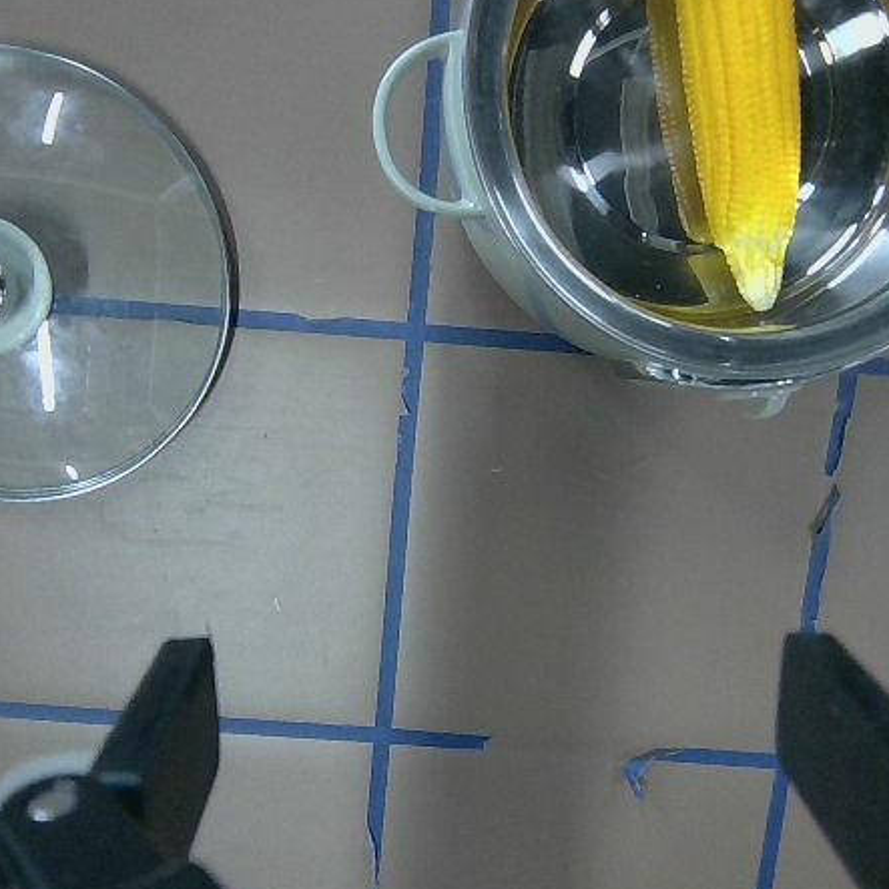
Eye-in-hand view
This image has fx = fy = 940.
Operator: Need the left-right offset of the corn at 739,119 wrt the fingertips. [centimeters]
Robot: Roughly 11.5 centimeters to the right for the corn at 739,119.
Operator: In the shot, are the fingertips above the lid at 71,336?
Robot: No.
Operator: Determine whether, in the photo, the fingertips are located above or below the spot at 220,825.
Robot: In the photo, the fingertips are above the spot at 220,825.
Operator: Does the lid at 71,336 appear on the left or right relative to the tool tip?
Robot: For the lid at 71,336, it's left.
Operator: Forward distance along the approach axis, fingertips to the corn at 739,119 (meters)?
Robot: About 0.273 meters, forward only.
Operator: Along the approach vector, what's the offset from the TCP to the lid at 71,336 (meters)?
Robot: Roughly 0.357 meters.
